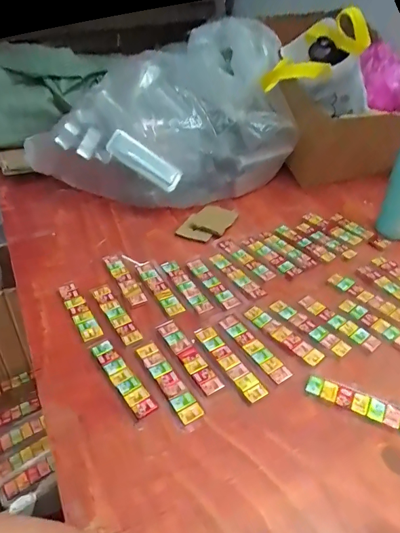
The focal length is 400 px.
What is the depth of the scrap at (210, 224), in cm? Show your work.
Endpoints: (175, 234), (238, 214)
True size ≈ 11.7 cm
Size in pixels = √((238 - 175)² + (234 - 214)²) = 66 px
Distance from the camera = focal length · true size / size in pixels = 400 · 11.7 / 66 = 70.9 cm
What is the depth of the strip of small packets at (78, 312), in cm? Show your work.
Endpoints: (66, 284), (95, 340)
True size ≈ 8.6 cm
Size in pixels = √((95 - 66)² + (340 - 284)²) = 63 px
Distance from the camera = focal length · true size / size in pixels = 400 · 8.6 / 63 = 54.6 cm
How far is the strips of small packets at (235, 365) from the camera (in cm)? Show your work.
Endpoints: (201, 328), (260, 399)
True size ≈ 11.2 cm
Size in pixels = √((260 - 201)² + (399 - 328)²) = 92 px
Distance from the camera = focal length · true size / size in pixels = 400 · 11.2 / 92 = 48.7 cm
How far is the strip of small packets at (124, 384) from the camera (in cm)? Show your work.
Endpoints: (98, 343), (149, 414)
True size ≈ 10.2 cm
Size in pixels = √((149 - 98)² + (414 - 343)²) = 87 px
Distance from the camera = focal length · true size / size in pixels = 400 · 10.2 / 87 = 46.9 cm
